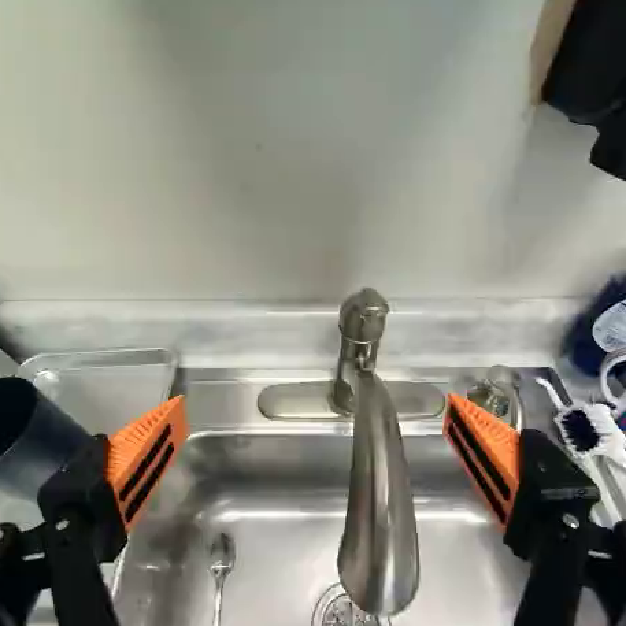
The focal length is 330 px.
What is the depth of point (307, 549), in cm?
52.9
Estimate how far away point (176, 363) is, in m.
0.484
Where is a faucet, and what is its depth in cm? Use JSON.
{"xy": [377, 560], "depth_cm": 19.2}
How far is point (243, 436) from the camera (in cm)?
44.4
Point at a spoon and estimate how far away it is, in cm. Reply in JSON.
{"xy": [222, 552], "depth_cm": 50.9}
